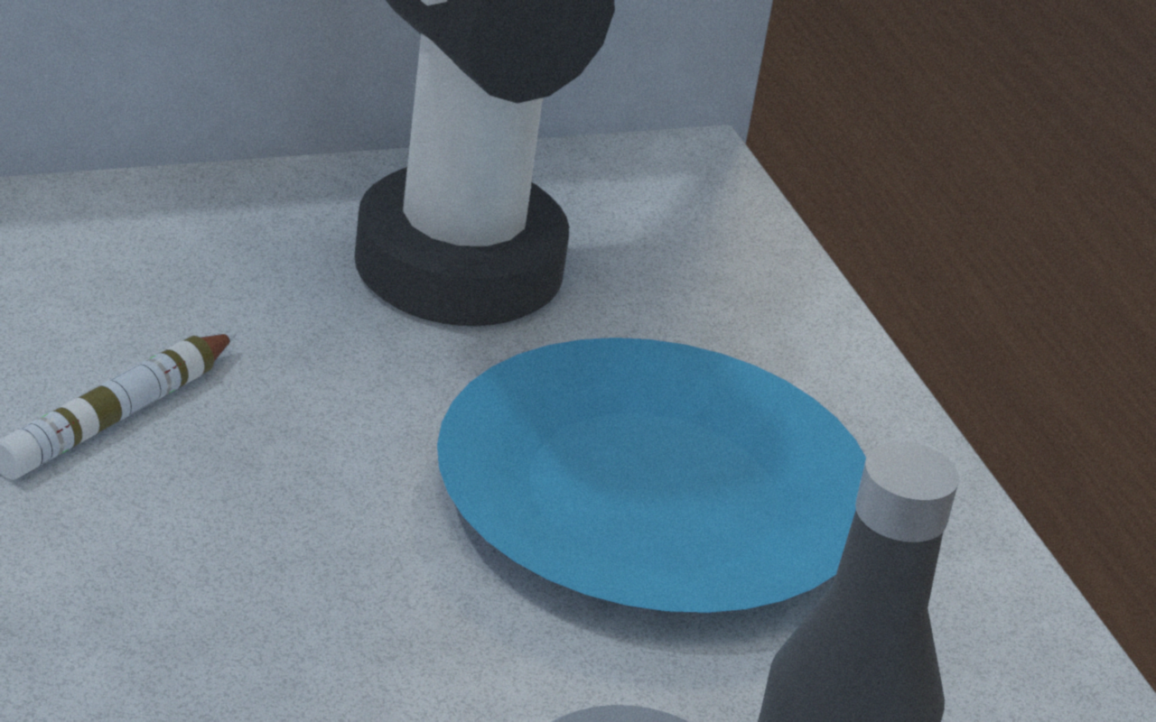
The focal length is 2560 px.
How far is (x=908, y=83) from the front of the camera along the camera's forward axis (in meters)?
3.285

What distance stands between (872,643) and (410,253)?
467 millimetres

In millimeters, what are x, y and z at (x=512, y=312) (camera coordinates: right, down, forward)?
(-32, -24, 1252)

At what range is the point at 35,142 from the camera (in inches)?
51.35

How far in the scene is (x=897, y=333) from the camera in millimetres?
2804

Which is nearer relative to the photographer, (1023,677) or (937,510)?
(937,510)

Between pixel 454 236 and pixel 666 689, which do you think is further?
pixel 454 236

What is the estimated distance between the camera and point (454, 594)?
1.087 meters

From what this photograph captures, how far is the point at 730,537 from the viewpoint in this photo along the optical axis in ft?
3.727

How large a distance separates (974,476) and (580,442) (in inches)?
7.41

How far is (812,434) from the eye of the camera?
3.906 feet

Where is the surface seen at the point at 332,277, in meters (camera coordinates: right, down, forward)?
(-0.122, -0.042, 1.272)

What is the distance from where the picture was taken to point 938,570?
114.2cm

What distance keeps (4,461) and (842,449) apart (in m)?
0.377

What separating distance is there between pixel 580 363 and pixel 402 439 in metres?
0.098

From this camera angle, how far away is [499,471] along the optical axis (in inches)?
45.06

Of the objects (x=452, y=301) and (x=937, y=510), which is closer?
(x=937, y=510)
